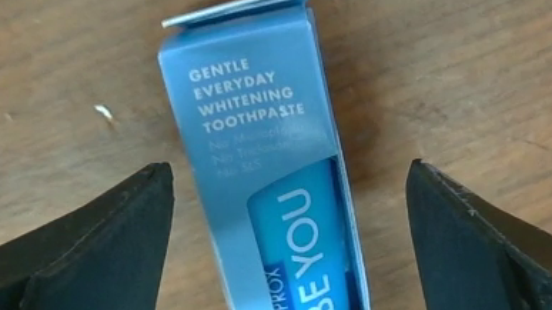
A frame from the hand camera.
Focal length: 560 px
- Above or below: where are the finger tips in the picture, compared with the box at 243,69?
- Below
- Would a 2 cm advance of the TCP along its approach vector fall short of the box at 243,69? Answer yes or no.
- No
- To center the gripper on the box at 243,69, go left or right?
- Left
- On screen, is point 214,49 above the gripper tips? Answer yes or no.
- Yes
